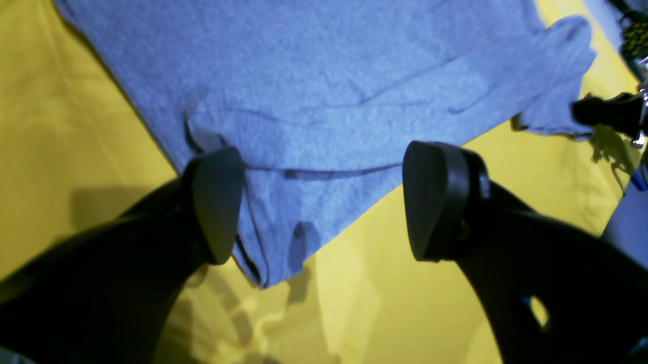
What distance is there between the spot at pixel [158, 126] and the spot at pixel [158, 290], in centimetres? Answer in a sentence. I get 15.5 cm.
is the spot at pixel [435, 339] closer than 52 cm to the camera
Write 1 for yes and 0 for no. 1
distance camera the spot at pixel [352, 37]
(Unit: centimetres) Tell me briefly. Somewhere near 28.3 cm.
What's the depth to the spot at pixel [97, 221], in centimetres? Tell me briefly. Estimated at 16.7 cm.
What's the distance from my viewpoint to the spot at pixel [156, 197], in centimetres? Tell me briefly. About 7.3 cm from the camera.
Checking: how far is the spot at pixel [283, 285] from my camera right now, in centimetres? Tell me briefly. About 19.5 cm from the camera.
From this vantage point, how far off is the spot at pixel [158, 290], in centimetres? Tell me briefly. 6.8 cm from the camera.
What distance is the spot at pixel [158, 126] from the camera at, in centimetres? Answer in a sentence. It's roughly 18.7 cm from the lens.
